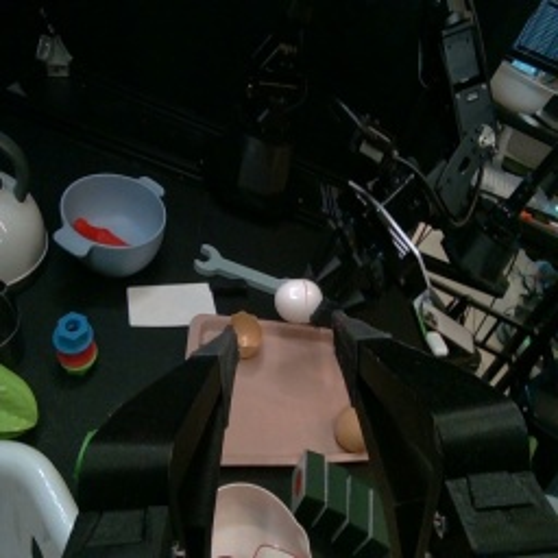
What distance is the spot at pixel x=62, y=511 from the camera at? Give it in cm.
The range from the camera to the spot at pixel x=62, y=511 is 17.1 cm.
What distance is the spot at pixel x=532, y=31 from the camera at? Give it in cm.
The range from the camera to the spot at pixel x=532, y=31 is 102.9 cm.
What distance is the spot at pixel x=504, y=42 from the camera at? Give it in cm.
The range from the camera to the spot at pixel x=504, y=42 is 65.7 cm.
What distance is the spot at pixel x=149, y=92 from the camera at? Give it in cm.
The range from the camera to the spot at pixel x=149, y=92 is 71.0 cm.
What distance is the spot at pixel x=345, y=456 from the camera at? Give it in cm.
The range from the camera to the spot at pixel x=345, y=456 is 37.0 cm.
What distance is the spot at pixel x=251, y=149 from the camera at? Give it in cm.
The range from the camera to the spot at pixel x=251, y=149 is 58.3 cm.
